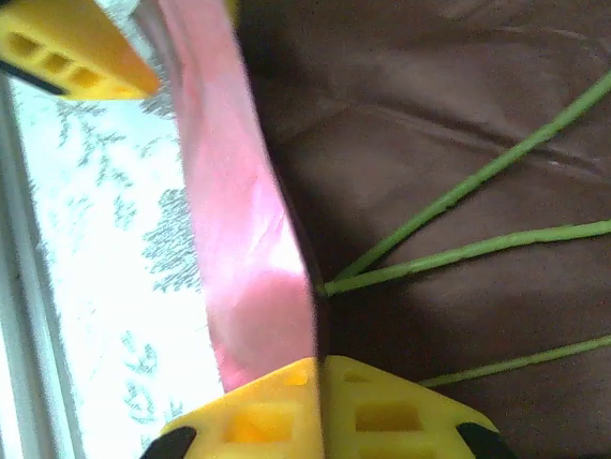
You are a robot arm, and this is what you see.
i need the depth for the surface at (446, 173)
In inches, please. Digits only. 7.2
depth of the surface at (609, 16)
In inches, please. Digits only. 6.9
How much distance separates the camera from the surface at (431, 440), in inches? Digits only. 2.3
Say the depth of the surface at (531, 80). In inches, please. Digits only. 7.1
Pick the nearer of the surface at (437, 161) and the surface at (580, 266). surface at (580, 266)
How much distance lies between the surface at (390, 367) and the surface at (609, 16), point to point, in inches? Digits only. 7.1
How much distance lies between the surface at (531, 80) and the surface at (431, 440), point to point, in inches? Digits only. 6.9
